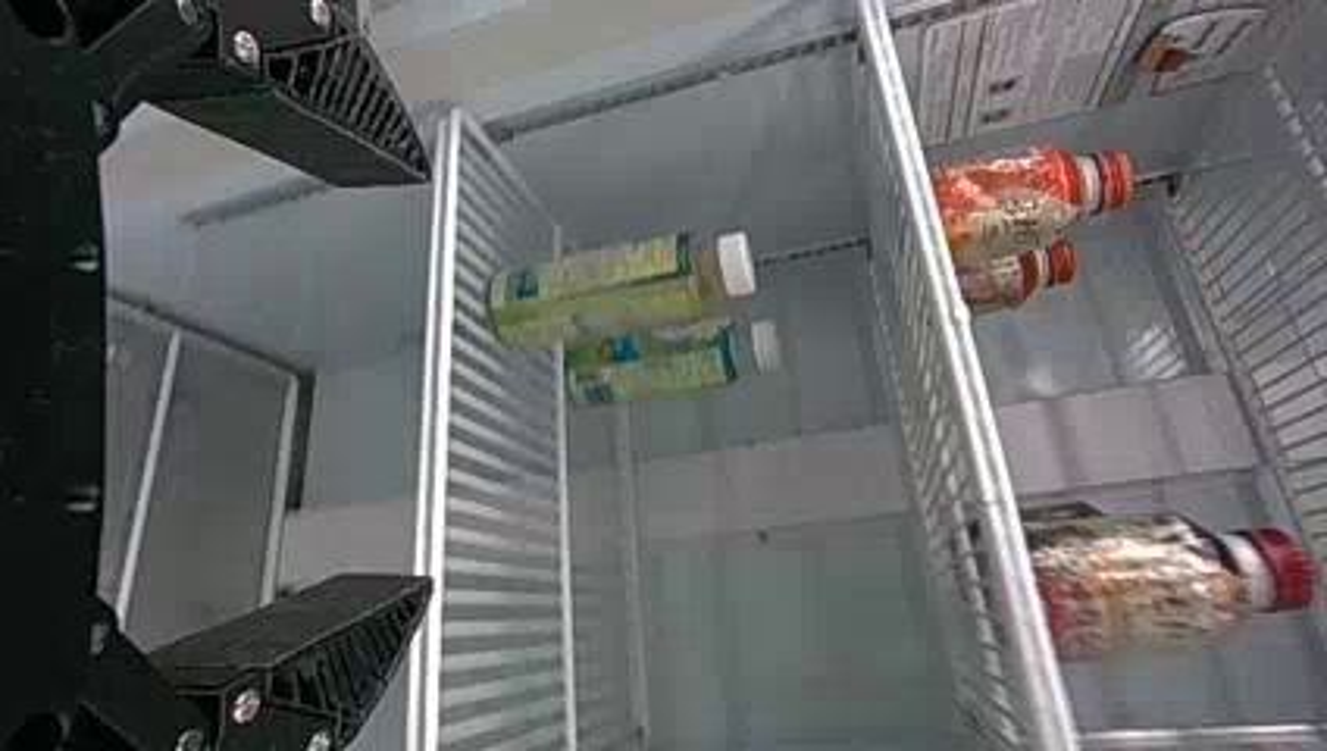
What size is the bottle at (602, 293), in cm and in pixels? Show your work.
Real size ≈ 17.7 cm
Endpoints: (493, 315), (751, 264)
Apparent size = √((751 − 493)² + (315 − 264)²) = 263 px
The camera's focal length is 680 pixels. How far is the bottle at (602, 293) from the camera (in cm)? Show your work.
Distance = focal length × real size / apparent size = 680 × 17.7 / 263 = 45.8 cm
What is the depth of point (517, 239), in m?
0.540
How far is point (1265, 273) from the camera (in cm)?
53.5
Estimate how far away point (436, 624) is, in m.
0.347
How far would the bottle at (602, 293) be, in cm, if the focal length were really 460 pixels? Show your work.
Distance = focal length × real size / apparent size = 460 × 17.7 / 263 = 31.0 cm
